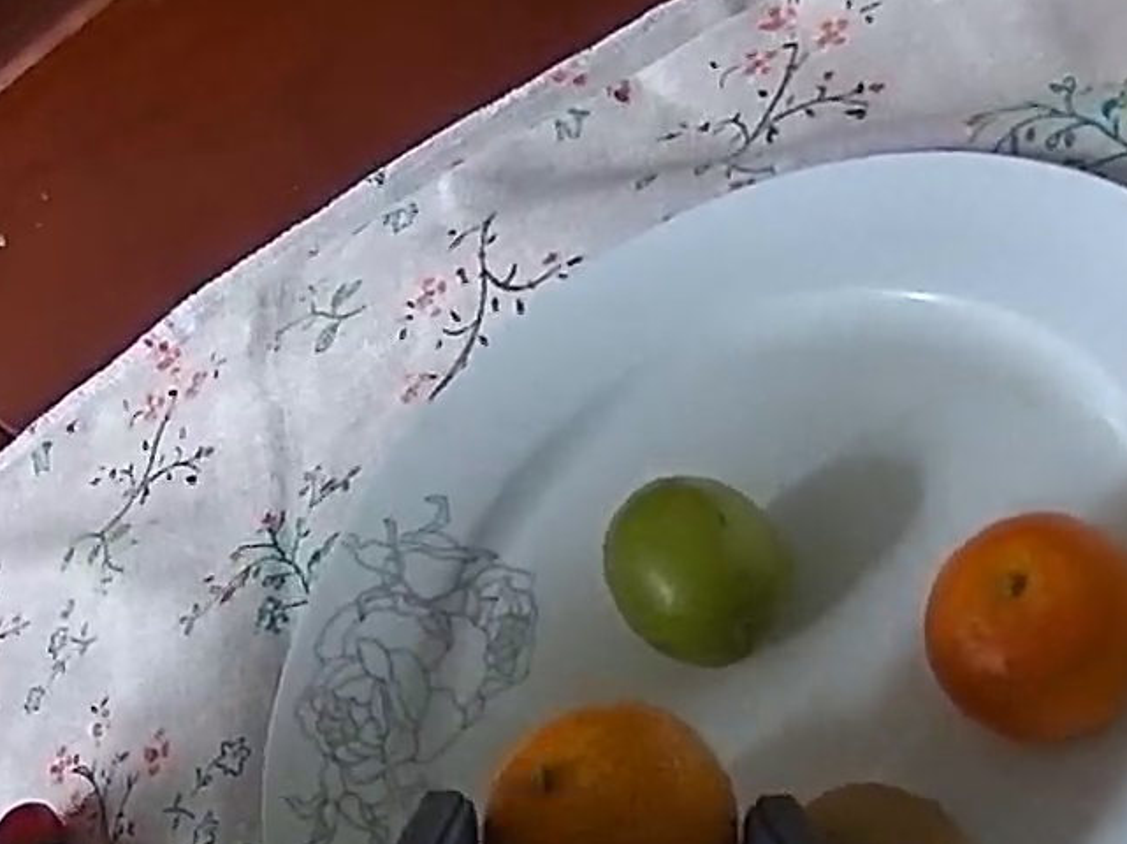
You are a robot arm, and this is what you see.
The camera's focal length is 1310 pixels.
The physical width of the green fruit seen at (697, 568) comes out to 3.2 centimetres.
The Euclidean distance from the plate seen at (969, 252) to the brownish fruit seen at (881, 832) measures 11.8 centimetres.
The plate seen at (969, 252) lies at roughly 23.3 centimetres from the camera.
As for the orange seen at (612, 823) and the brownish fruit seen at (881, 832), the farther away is the brownish fruit.
